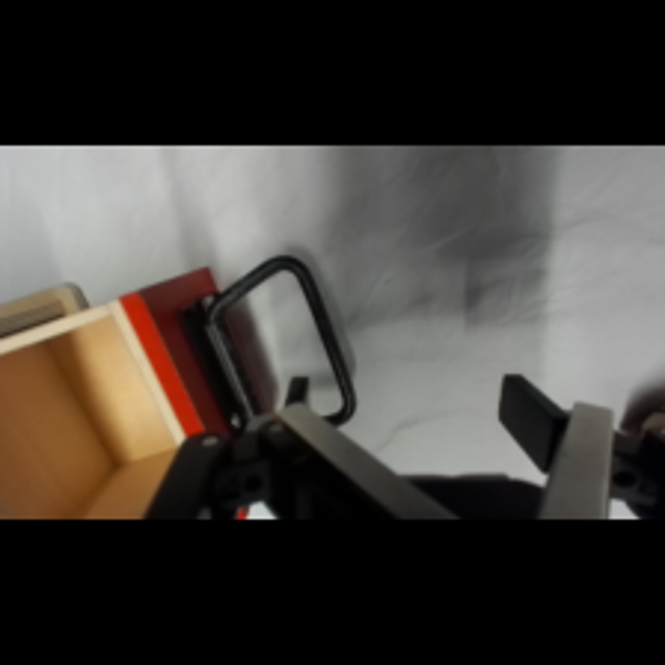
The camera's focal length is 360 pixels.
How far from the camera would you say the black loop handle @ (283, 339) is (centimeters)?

Its depth is about 23.2cm.

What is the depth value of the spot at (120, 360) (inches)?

Close to 9.5in.

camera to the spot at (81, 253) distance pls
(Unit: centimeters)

Maybe 22.9cm.

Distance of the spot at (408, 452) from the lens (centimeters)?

Somewhere near 24.5cm.

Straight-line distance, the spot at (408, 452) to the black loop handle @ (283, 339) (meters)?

roughly 0.114m

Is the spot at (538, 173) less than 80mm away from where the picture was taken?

no

